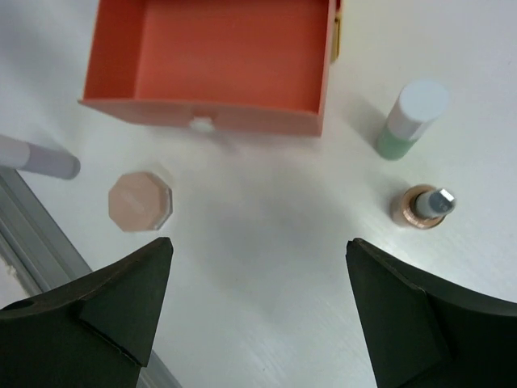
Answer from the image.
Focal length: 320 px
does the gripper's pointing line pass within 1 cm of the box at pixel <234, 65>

nope

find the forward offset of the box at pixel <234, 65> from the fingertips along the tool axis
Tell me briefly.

About 18.6 cm along the axis.

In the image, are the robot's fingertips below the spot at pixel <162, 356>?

Nope.

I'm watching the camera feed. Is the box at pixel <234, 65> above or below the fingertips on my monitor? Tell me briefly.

In the frame, the box at pixel <234, 65> is above the fingertips.

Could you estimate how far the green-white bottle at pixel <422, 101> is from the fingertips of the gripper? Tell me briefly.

Distance is 14.5 cm.

